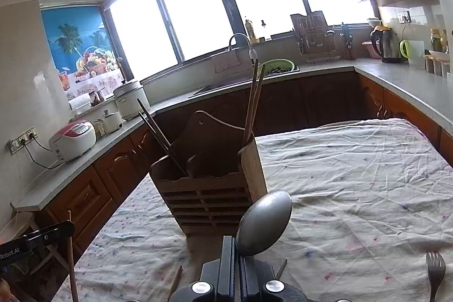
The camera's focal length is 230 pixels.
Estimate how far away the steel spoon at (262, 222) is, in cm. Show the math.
True size ≈ 2.2 cm
Opposite edges: (247, 211), (280, 236)
Size in pixels = √((280 - 247)² + (236 - 211)²) = 41 px
Distance from the camera = focal length · true size / size in pixels = 230 · 2.2 / 41 = 12.3 cm
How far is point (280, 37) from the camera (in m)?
1.583
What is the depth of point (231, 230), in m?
0.338
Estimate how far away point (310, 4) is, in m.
1.456
